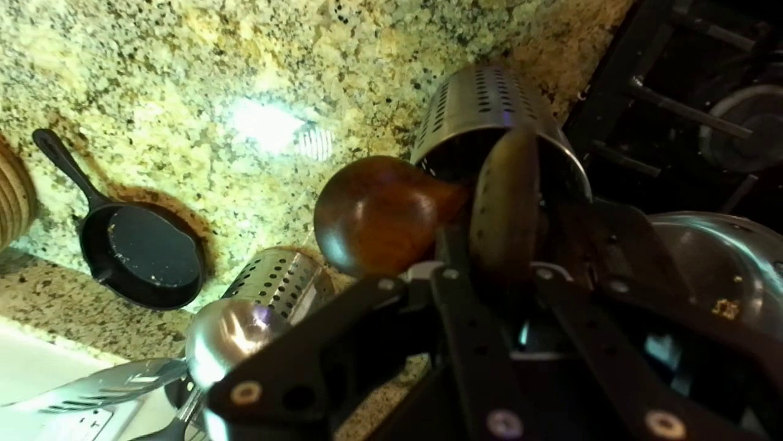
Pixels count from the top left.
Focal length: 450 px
How wide is the round spoon at [379, 215] from the gripper's point of view? Roughly is fine. Tell me briefly.
Answer: It measures about 7 cm.
What's the distance to the canister at [489, 101] from the camera position? Roughly is fine. Tell me briefly.
Answer: About 31 cm.
